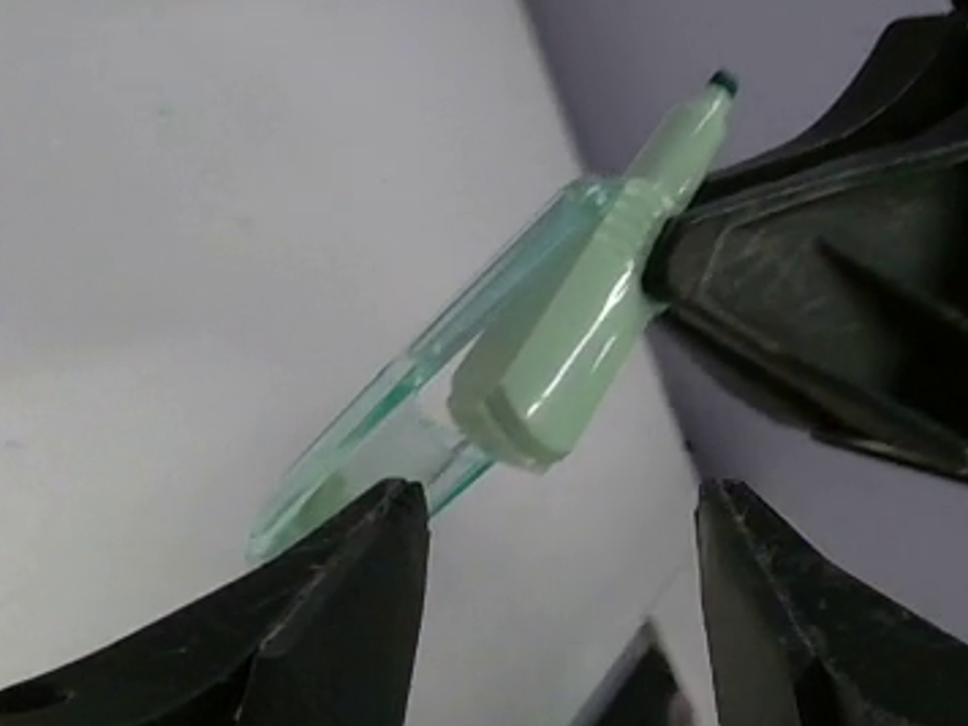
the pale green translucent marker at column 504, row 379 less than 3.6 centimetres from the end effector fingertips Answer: yes
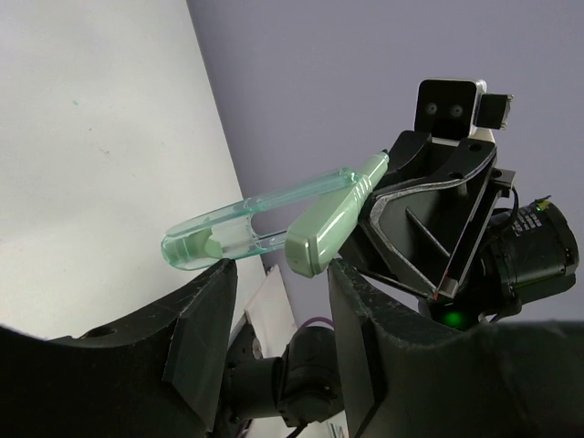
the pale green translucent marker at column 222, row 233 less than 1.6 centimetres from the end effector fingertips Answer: no
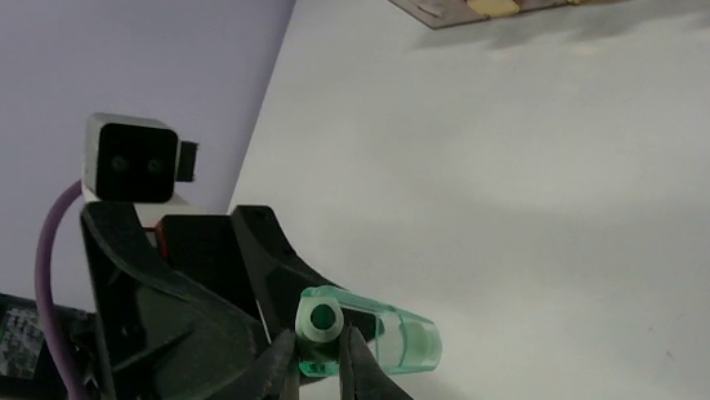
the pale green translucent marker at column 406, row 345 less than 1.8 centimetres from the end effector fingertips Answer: no
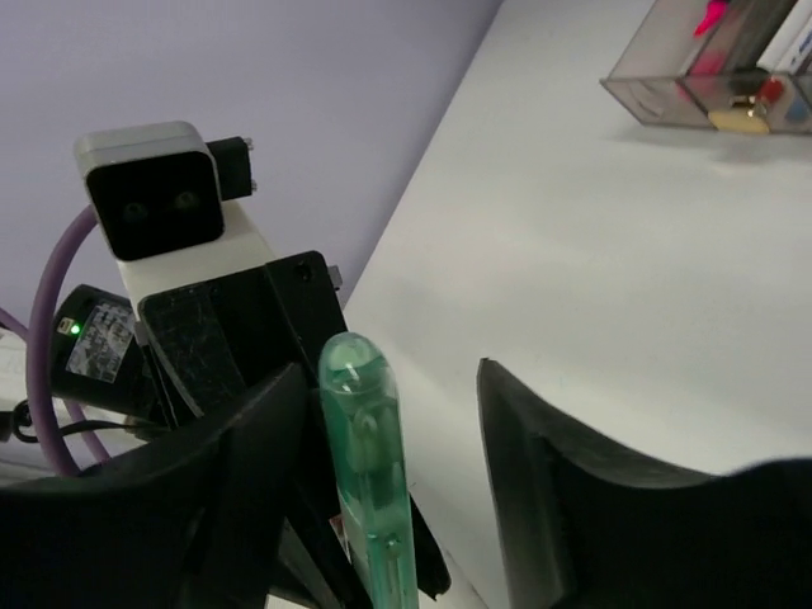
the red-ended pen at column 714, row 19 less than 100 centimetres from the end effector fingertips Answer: yes
